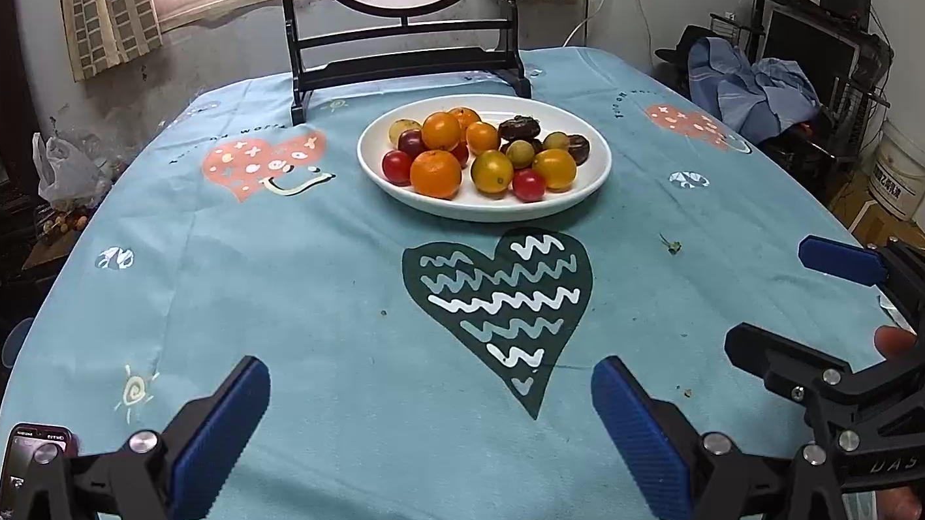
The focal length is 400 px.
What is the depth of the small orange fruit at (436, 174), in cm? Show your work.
Actual size ≈ 4.5 cm
Opposite edges: (410, 174), (461, 174)
Size in the image = 461 − 410 = 51 px
Depth = focal length × actual size ÷ size in the image = 400 × 4.5 ÷ 51 = 35.3 cm
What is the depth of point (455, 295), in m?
0.281
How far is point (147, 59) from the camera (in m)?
0.955
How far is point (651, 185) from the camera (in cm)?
36.8
